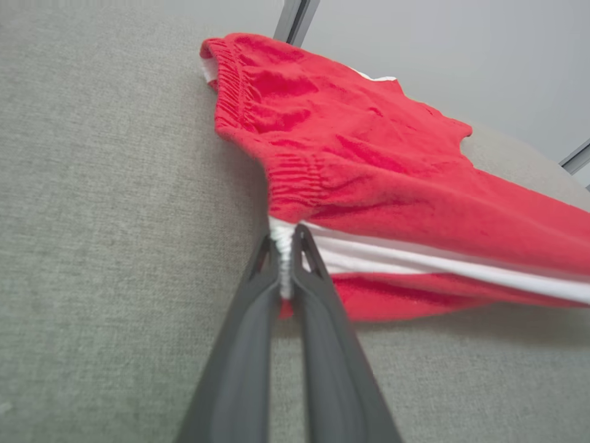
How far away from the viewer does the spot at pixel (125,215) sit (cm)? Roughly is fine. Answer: About 13 cm.
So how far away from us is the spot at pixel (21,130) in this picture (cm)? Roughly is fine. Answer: 14 cm, roughly.
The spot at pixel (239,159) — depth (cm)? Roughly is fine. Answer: 18 cm or so.
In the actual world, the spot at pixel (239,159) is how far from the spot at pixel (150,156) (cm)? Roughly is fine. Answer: Straight line: 5 cm.
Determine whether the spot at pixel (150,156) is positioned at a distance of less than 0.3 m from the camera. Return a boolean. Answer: true
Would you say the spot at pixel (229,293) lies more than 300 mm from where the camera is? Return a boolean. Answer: false
